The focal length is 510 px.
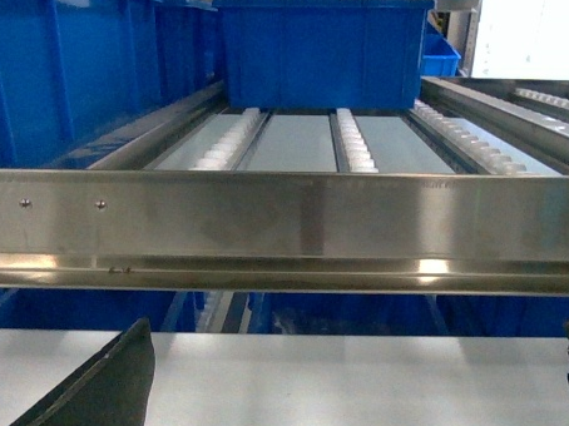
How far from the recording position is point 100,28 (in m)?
0.57

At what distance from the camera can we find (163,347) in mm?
460

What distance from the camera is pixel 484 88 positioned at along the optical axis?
123.8 cm

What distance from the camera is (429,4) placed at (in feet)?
2.56

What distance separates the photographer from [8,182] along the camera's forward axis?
37.5 centimetres

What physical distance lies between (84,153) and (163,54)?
41.7 cm

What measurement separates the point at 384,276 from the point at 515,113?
413 millimetres

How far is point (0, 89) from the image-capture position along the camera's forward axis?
1.287ft

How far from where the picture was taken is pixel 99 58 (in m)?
0.57

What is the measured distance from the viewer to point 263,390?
1.348ft

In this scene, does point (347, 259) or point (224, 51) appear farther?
point (224, 51)

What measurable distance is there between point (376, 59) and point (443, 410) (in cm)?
59.3

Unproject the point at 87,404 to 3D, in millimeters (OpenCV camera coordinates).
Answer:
(-30, 29, 78)

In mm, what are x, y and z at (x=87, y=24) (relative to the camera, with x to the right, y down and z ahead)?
(-202, -194, 539)

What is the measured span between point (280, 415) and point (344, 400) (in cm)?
5.3

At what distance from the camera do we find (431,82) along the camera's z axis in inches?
43.12

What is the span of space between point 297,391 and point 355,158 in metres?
0.24

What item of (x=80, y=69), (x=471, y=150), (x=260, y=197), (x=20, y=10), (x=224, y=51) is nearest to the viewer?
(x=260, y=197)

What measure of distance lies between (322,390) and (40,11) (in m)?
0.40

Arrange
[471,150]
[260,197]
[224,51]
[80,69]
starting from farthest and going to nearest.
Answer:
[224,51], [471,150], [80,69], [260,197]

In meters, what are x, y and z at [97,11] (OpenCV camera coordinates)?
(-0.200, -0.216, 0.564)

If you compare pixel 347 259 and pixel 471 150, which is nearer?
pixel 347 259

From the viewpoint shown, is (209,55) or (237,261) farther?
(209,55)
